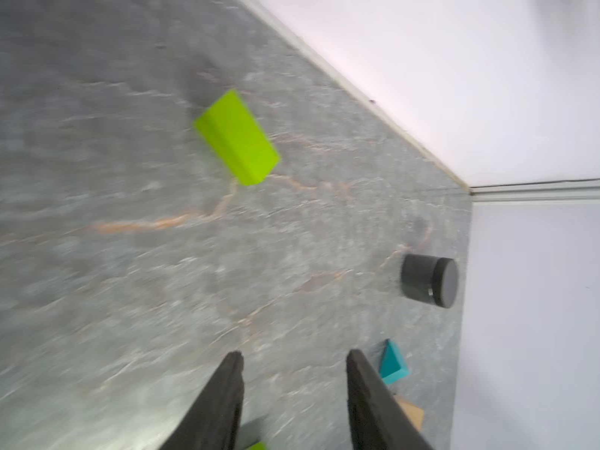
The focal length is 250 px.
Point column 511, row 15 has a depth from the camera of 9.2 in.
Point column 123, row 90 is at a depth of 6.3 in.
From the viewpoint, point column 315, row 229 is farther than point column 110, row 215 by approximately 4.7 in.
Of point column 20, row 312 and point column 378, row 297, the camera is farther from point column 378, row 297.
The vector from point column 511, row 15 to point column 378, row 297 has a length of 12.3 in.
